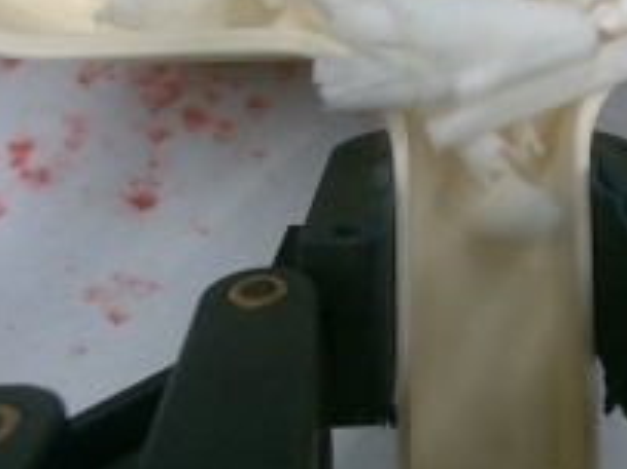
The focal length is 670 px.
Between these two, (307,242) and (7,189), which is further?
(7,189)

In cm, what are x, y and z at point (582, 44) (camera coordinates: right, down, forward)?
(3.2, -2.3, 7.5)

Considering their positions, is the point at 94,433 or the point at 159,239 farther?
the point at 159,239

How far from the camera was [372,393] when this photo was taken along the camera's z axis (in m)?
0.077

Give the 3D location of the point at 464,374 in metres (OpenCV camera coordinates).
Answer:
(0.020, 0.019, 0.087)

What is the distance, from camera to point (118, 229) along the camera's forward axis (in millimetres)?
121

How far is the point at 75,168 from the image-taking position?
0.121 m

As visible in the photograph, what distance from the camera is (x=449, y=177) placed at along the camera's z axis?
0.085 meters

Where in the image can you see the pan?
[20,16]

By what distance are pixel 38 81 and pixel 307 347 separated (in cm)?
7.8

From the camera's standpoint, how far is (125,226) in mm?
121

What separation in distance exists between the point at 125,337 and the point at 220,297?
2.23 inches

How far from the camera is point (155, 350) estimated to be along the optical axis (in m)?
0.123

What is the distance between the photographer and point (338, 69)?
8.3 cm

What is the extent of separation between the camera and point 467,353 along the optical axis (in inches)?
3.41

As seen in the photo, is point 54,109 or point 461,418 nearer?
point 461,418

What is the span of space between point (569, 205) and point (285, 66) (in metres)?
0.053

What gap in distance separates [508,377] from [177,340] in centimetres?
6.0
